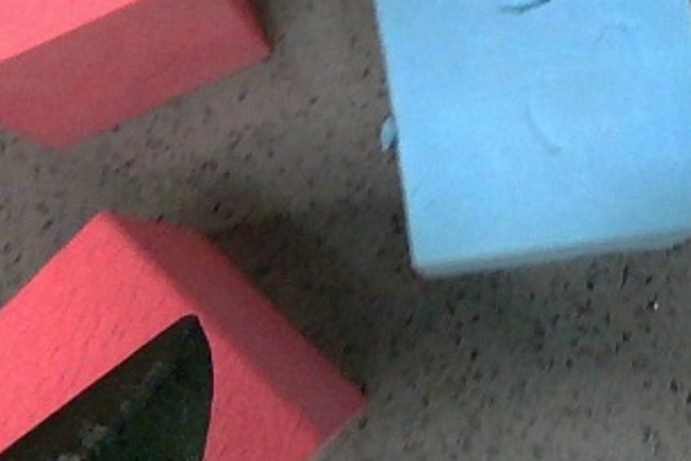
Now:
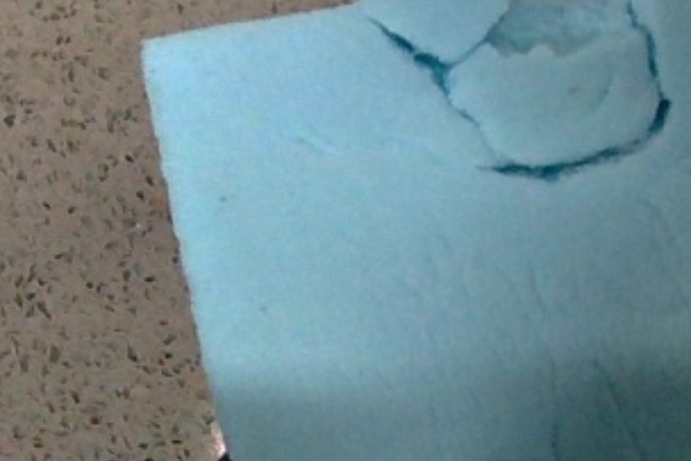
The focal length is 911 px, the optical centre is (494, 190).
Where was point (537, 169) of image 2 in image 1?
moved
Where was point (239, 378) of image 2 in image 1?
moved
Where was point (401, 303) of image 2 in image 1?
moved
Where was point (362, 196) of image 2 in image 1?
moved
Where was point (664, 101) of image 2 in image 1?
moved
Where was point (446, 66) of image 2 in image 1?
moved
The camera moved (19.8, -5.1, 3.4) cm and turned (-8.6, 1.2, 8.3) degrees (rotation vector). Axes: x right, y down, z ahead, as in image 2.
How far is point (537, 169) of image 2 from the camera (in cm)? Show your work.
Match in image 1: it moved, so can't triangulate
Estimated depth ≈ 6.5 cm
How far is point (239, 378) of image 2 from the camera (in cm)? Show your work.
Match in image 1: it moved, so can't triangulate
Estimated depth ≈ 6.7 cm
